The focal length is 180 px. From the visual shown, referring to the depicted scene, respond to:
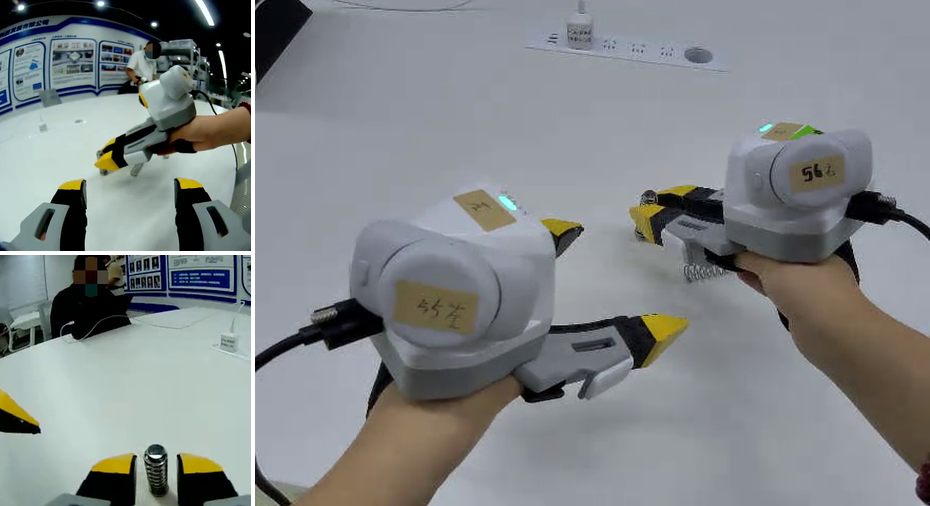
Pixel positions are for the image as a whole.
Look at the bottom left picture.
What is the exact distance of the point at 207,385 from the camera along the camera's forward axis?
0.259 meters

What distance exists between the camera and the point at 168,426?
0.652 ft

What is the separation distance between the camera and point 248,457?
0.135 meters

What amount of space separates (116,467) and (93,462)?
94mm

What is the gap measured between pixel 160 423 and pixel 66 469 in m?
0.118

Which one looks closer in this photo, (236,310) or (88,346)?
(88,346)

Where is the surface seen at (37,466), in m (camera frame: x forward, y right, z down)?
(0.165, -0.100, 0.094)

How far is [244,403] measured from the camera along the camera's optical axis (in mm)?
206

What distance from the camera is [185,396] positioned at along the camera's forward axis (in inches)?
9.55

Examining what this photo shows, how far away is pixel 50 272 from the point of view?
3575 millimetres

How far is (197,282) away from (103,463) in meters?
2.630

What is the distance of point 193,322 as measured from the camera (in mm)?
620

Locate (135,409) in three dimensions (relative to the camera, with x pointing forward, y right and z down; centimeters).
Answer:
(23.4, 1.2, 3.9)

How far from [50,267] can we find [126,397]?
4.678 m

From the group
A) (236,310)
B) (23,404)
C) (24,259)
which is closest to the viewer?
(23,404)

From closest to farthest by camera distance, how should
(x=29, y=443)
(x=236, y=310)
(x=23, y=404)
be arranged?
1. (x=29, y=443)
2. (x=23, y=404)
3. (x=236, y=310)

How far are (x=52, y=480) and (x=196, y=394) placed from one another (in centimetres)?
21.5

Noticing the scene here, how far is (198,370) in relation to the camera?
11.85 inches

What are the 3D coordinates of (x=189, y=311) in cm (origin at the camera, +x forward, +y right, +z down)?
(84.7, 32.9, -36.2)

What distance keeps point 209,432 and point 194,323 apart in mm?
538

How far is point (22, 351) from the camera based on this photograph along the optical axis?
1.879 ft

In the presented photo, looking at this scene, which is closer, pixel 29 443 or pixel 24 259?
pixel 29 443

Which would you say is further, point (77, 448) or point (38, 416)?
point (38, 416)
